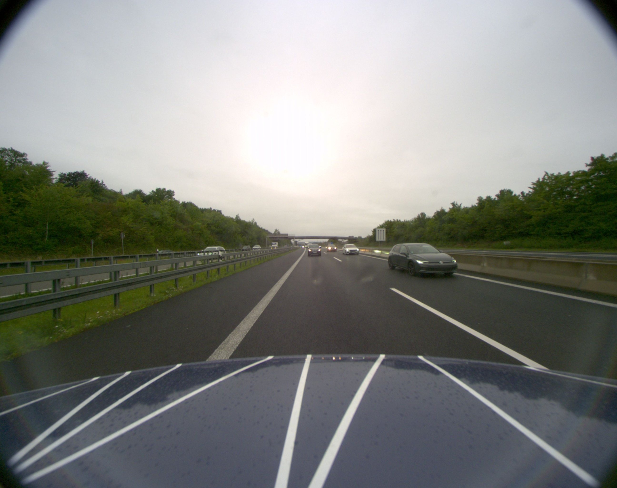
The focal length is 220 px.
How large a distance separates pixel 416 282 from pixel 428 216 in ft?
220

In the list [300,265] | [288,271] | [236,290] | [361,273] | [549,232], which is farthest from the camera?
[549,232]

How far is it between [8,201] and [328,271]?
4815 centimetres

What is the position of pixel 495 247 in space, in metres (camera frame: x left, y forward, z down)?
(-32.21, 37.58, 0.21)

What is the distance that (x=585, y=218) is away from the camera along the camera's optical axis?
27807mm

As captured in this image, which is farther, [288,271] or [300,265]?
[300,265]

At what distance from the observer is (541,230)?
107ft

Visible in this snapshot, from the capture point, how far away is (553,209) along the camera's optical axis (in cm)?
3131

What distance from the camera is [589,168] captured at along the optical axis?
29960 millimetres

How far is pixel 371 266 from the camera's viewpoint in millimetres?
15167

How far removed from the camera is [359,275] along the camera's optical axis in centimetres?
1116

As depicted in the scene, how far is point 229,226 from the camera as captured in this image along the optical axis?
2820 inches

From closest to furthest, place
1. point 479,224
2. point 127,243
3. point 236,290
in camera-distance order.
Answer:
1. point 236,290
2. point 127,243
3. point 479,224

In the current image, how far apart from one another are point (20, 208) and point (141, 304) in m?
45.2

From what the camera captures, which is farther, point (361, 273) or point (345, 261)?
point (345, 261)

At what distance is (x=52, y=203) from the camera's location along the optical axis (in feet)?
97.6

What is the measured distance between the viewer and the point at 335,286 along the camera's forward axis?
852 cm

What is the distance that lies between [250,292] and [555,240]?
43252 millimetres

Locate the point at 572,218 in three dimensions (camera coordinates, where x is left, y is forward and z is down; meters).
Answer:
(-35.38, 29.17, -3.74)

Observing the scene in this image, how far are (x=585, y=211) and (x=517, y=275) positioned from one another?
115 feet

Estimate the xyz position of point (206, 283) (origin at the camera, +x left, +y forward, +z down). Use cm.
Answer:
(448, 937, 159)

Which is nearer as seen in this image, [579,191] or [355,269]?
[355,269]

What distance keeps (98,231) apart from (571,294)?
52520 millimetres
